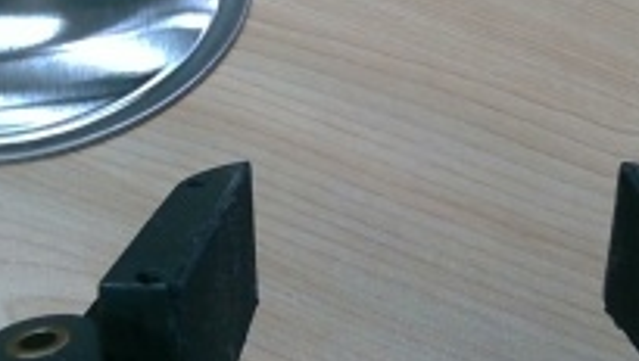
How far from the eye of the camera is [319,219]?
0.627 ft

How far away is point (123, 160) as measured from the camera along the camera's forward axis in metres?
0.206

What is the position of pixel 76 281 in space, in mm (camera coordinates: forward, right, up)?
(183, -63, -26)

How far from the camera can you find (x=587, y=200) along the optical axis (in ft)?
0.625

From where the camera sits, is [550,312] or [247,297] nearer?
[247,297]

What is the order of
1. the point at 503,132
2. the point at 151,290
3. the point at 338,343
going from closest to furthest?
the point at 151,290 → the point at 338,343 → the point at 503,132

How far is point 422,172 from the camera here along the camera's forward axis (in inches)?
7.81

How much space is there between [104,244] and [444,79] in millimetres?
115

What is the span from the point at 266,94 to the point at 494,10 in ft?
0.289

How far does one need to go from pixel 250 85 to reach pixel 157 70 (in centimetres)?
3.0

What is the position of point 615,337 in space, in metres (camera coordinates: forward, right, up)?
(0.167, 0.076, -0.040)

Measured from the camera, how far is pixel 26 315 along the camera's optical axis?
0.178 m

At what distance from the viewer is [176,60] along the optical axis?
222 mm

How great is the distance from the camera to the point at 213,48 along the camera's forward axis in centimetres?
22.7

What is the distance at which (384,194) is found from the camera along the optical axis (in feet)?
0.639

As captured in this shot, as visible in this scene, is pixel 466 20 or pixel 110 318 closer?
pixel 110 318

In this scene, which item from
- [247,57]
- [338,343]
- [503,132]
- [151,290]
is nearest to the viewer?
[151,290]

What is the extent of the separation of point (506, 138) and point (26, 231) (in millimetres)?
141

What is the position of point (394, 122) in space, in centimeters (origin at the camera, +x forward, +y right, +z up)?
(21.0, 2.4, 1.8)

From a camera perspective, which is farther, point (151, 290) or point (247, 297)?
point (247, 297)

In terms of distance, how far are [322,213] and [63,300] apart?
71 mm

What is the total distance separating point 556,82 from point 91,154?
148 millimetres

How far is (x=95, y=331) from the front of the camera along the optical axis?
69 millimetres
